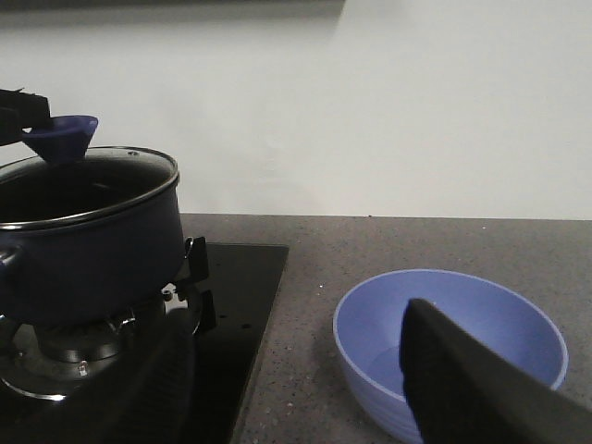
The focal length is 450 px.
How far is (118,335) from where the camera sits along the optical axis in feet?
1.194

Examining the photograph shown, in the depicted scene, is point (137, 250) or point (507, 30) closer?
point (137, 250)

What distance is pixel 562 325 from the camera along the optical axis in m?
0.412

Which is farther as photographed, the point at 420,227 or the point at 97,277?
the point at 420,227

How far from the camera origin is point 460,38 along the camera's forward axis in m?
0.539

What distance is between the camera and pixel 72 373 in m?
0.365

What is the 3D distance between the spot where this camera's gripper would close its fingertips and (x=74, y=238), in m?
0.246

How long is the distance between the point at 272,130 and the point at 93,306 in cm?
34.4

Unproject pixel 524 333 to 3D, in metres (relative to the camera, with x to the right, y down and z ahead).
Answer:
(0.160, 0.087, 0.327)

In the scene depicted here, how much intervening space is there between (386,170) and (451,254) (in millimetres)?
149

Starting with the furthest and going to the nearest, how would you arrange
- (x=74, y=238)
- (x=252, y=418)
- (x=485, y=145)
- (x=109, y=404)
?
(x=485, y=145)
(x=252, y=418)
(x=74, y=238)
(x=109, y=404)

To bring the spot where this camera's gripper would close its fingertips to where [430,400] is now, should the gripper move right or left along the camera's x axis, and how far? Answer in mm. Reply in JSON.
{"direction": "right", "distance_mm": 27}

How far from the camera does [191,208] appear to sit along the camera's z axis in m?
0.671

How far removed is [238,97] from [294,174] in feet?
0.419

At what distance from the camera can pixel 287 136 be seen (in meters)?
0.609

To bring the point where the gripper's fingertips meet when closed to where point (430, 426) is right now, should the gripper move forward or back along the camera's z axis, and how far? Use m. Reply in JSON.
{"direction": "back", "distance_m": 0.020}

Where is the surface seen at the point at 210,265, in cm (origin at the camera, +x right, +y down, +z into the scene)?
(-10.5, 6.2, 53.2)

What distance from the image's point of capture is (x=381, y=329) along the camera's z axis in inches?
15.12

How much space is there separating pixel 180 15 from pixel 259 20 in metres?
0.096

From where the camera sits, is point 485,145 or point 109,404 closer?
point 109,404

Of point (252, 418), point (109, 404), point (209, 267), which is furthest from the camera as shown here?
point (209, 267)

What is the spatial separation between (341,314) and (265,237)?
272 millimetres

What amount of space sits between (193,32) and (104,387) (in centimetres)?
55.3

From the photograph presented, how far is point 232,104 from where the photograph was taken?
0.595 metres

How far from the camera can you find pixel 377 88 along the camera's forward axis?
0.572 meters

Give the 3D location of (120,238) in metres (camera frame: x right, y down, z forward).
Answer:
(-0.128, 0.018, 0.326)

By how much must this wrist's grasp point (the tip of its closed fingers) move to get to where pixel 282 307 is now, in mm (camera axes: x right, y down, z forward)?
(-18, 65, 342)
